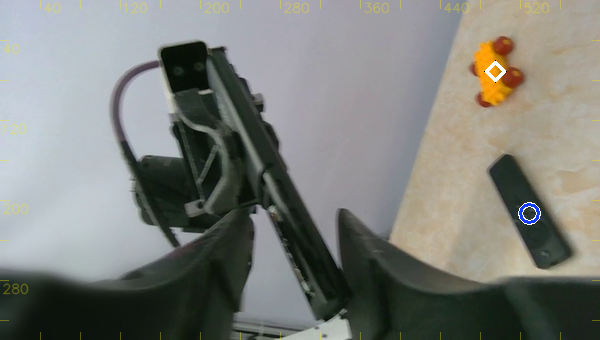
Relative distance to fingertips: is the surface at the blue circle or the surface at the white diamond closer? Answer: The surface at the blue circle.
